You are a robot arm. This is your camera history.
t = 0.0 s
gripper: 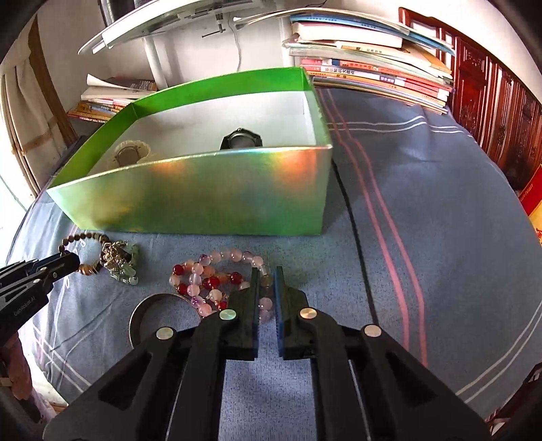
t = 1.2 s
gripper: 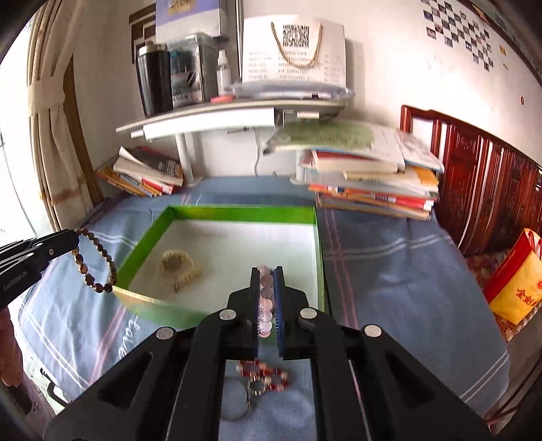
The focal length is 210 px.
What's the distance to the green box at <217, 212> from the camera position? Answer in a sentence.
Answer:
In this image, the depth of the green box at <217, 212> is roughly 36.2 cm.
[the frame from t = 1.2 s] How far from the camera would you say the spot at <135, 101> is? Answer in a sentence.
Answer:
The spot at <135, 101> appears at a camera distance of 51.7 cm.
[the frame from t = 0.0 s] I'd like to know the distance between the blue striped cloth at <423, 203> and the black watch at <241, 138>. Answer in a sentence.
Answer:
The straight-line distance between the blue striped cloth at <423, 203> and the black watch at <241, 138> is 18.2 cm.
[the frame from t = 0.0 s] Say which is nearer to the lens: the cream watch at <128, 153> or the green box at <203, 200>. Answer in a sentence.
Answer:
Of the cream watch at <128, 153> and the green box at <203, 200>, the one in front from the camera's view is the green box.
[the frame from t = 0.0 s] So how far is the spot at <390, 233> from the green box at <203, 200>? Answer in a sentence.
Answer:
The direct distance between the spot at <390, 233> and the green box at <203, 200> works out to 13.5 cm.
